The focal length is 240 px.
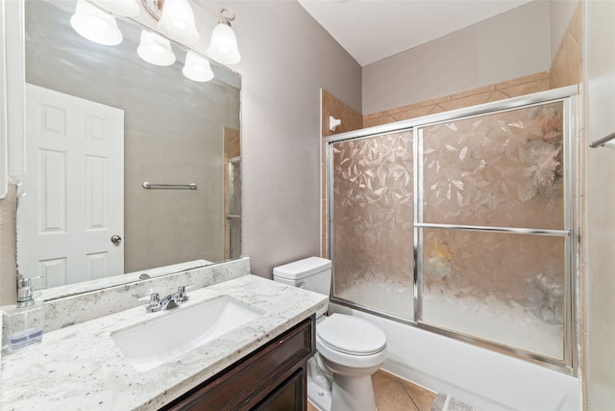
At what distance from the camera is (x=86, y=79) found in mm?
849

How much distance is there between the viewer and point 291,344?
0.86 meters

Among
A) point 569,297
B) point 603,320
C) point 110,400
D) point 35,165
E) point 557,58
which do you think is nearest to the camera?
point 110,400

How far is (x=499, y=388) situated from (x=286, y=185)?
172 centimetres

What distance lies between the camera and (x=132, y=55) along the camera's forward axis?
0.96 m

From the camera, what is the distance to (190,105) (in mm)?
1161

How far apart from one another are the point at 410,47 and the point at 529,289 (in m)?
2.17

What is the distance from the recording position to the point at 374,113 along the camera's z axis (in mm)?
2574

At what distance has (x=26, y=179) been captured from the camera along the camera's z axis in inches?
29.3

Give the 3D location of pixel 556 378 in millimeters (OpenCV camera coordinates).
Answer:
(1261, 875, 1229)

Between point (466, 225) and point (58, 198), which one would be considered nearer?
point (58, 198)

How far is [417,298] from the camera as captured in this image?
1.68 m

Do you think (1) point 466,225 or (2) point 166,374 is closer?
(2) point 166,374

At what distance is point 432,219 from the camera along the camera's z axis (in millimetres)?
1606

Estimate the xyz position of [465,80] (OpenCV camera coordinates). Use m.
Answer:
(1.34, -1.06, 2.05)

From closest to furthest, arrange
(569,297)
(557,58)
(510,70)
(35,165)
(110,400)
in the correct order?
(110,400)
(35,165)
(569,297)
(557,58)
(510,70)

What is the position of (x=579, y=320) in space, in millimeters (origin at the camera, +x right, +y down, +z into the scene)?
(1298, 545, 1158)

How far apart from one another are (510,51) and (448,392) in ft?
8.08

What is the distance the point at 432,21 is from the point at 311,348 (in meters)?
2.47

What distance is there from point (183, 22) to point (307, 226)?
136cm

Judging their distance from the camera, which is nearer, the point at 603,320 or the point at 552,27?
the point at 603,320

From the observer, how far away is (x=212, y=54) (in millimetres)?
1178

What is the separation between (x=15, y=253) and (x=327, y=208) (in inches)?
67.4
